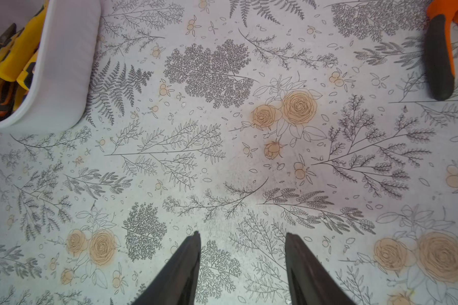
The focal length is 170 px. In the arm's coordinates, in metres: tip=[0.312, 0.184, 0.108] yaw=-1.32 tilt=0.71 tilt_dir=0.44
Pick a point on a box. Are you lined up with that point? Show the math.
Box: pixel (66, 66)
Where the gripper would land if lowered vertically: (254, 220)
Gap right in the image ≈ -0.230 m
Gap up in the image ≈ 0.169 m
Image right, in the arm's axes = (cos(yaw), sin(yaw)) = (cos(-1.32), sin(-1.32)) = (0.248, -0.969)
Image up, in the arm's axes = (-sin(yaw), cos(yaw)) = (0.969, 0.248)
Move = gap right × image right + gap up × image up = -0.230 × (0.248, -0.969) + 0.169 × (0.969, 0.248) = (0.107, 0.265) m
New position = tip + move = (0.312, 0.184) + (0.107, 0.265) = (0.419, 0.449) m
Distance to move = √(0.107² + 0.265²) = 0.286 m
Lined up (within 0.02 m)? 0.286 ≥ 0.02, so no
